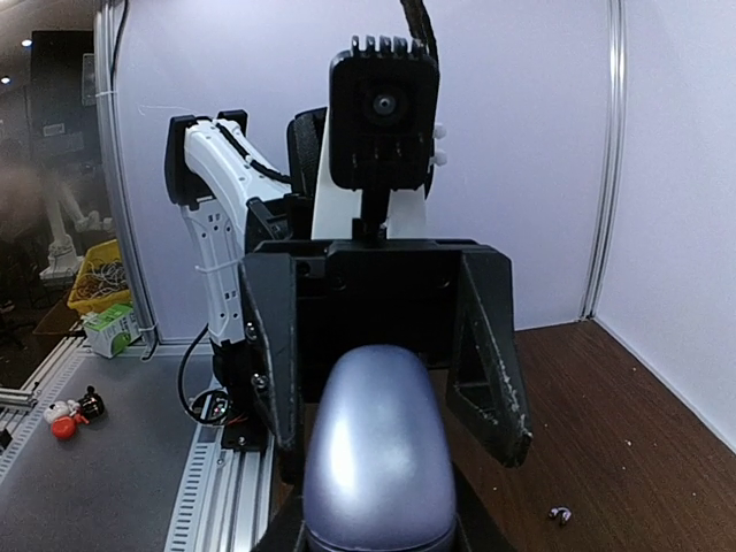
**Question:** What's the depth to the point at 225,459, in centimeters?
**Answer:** Its depth is about 48.5 cm.

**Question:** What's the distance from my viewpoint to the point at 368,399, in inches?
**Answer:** Around 3.1 in.

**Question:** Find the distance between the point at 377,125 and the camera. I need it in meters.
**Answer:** 0.122 m or so.

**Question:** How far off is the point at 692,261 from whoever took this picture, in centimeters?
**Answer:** About 53.7 cm from the camera.

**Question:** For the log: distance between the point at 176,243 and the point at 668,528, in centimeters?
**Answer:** About 91.6 cm.

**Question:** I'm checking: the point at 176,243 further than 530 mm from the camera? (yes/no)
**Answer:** Yes

